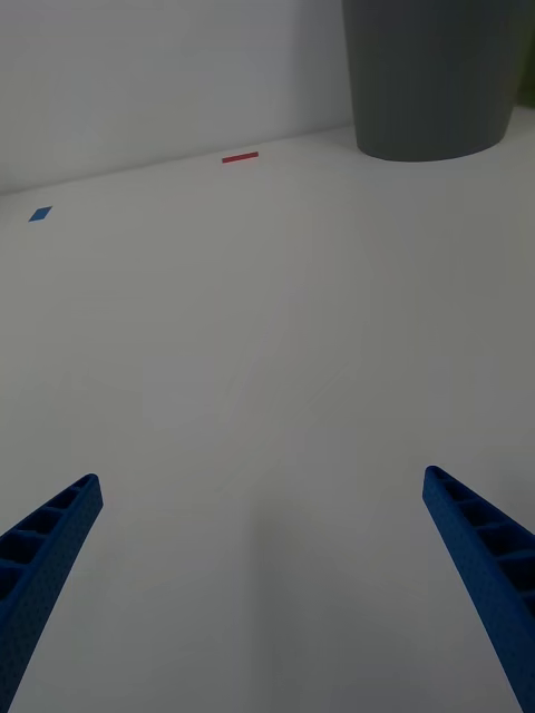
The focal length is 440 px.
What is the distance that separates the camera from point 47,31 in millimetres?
493

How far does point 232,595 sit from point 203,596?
0.011m

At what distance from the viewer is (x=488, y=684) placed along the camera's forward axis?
133 millimetres

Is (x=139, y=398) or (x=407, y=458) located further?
(x=139, y=398)

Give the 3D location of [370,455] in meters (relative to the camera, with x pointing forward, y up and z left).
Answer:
(0.201, -0.044, -0.048)

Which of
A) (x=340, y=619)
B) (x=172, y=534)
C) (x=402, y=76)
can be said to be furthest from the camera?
(x=402, y=76)

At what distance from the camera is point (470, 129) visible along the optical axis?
0.427m

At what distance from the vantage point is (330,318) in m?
0.283

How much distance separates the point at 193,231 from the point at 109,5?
0.985 feet

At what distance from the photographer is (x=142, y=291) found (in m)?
0.349

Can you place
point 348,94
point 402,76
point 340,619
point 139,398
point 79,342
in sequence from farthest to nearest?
point 348,94 > point 402,76 > point 79,342 > point 139,398 > point 340,619

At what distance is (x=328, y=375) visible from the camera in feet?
0.799

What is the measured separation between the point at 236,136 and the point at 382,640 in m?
0.584

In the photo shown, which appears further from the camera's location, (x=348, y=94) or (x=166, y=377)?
(x=348, y=94)

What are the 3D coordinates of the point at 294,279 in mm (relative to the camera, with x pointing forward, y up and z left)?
(324, 59, -21)

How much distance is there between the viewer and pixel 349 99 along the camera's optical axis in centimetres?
56.9

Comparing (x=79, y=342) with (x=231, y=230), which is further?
(x=231, y=230)

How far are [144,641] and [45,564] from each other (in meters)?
0.083

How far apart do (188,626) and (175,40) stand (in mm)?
588

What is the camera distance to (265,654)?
0.489 ft

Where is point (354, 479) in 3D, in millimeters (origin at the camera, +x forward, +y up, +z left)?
(193, -53, -39)

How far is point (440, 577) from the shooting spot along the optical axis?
0.515 ft

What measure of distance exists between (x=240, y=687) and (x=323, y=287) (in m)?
0.235
